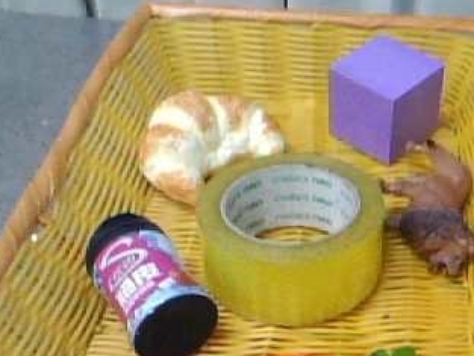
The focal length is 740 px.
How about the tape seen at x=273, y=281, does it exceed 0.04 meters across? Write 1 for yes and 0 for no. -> 1
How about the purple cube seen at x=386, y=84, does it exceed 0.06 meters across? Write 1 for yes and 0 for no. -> 1
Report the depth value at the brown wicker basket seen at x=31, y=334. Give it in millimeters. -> 377 millimeters from the camera.
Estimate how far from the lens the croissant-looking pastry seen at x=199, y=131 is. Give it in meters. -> Somewhere near 0.498 meters.
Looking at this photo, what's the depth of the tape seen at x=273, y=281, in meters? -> 0.401 meters, roughly.
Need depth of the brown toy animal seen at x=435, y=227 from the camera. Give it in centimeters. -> About 45.7 centimeters from the camera.
